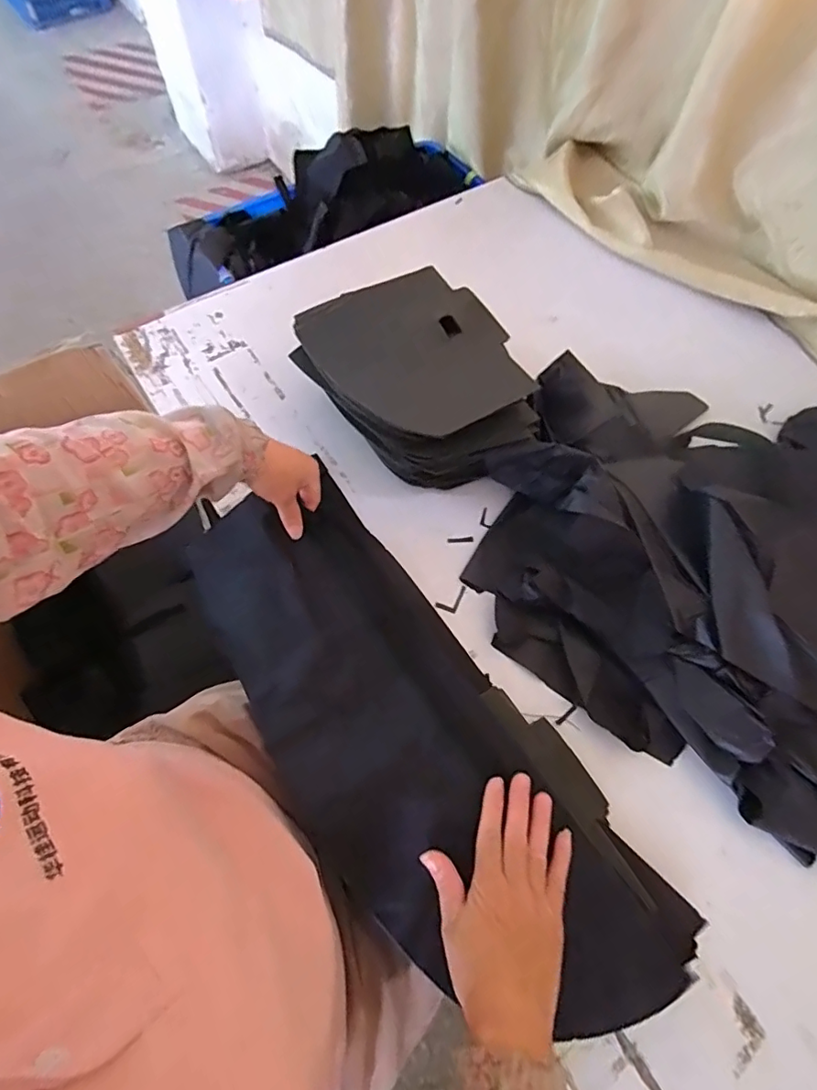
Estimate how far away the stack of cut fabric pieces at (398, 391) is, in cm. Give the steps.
Edge pixels: (330, 300), (487, 475)
True span ≈ 27.8 cm
Apparent span = sqrt((487 - 330)^2 + (475 - 300)^2) = 235 px
Focal length ≈ 520 px
Depth = focal length * true span / apparent span = 520 * 27.8 / 235 = 61.5 cm
